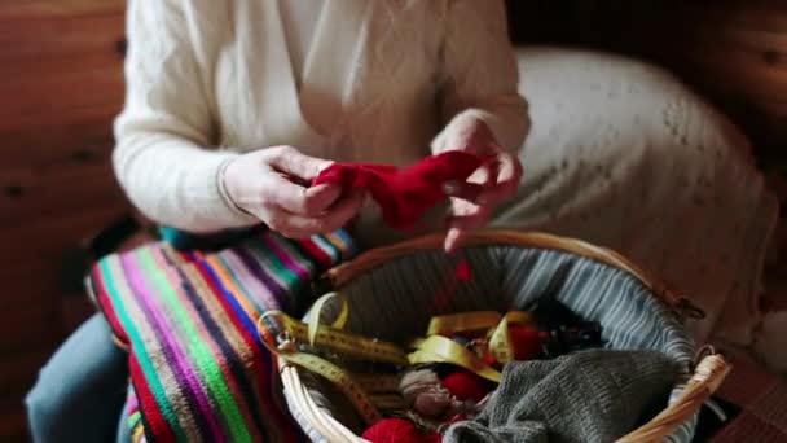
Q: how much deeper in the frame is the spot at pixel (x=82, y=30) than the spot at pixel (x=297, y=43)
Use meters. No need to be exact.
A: about 0.4 m
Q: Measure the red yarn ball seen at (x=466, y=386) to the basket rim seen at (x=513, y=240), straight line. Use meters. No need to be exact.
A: about 0.2 m
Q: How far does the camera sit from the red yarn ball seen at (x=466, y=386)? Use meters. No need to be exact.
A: about 1.1 m
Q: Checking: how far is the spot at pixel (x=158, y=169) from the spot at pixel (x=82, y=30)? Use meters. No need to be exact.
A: about 0.5 m
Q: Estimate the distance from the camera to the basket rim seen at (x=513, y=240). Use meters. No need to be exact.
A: about 1.3 m
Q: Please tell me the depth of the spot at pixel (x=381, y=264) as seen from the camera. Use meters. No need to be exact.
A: about 1.2 m
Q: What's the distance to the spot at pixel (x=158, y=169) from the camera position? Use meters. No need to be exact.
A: about 1.2 m
